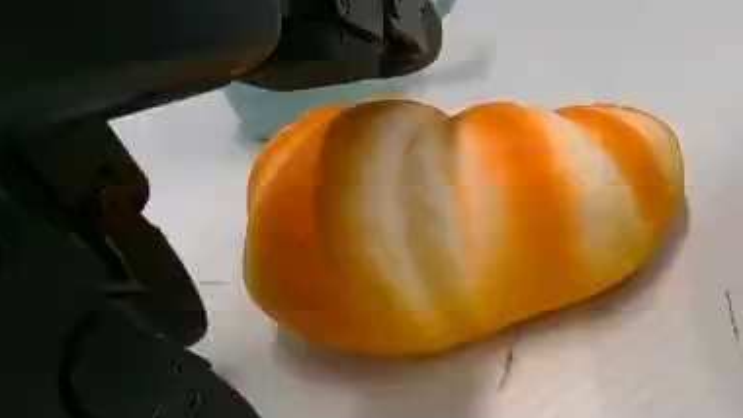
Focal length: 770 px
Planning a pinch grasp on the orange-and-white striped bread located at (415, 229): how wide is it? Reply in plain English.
Roughly 5.1 centimetres.
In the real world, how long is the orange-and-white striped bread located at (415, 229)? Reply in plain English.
Around 9.1 centimetres long.
